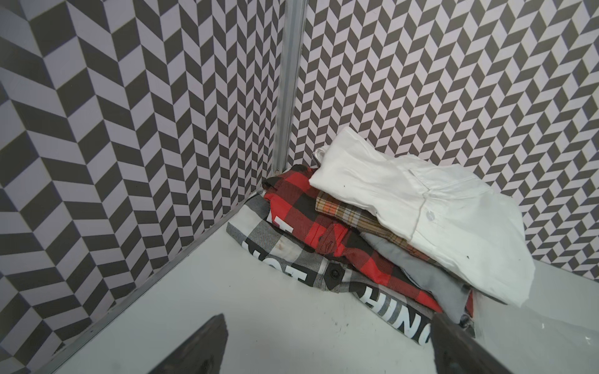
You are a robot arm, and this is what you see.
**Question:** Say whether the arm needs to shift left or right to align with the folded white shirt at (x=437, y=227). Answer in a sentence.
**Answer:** With respect to the fingers, the folded white shirt at (x=437, y=227) is located on the right.

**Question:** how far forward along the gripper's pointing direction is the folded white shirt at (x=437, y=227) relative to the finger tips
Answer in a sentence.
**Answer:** For the fingertips to be even with the folded white shirt at (x=437, y=227), the arm must advance 135 mm.

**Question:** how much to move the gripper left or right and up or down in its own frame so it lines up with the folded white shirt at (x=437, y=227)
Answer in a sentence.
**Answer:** The in-plane displacement from the gripper axis to the folded white shirt at (x=437, y=227) amounts to 150 mm to the right and 54 mm down.

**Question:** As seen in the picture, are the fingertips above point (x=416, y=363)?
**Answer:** Yes.

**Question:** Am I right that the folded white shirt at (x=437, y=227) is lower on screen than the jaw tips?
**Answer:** No.

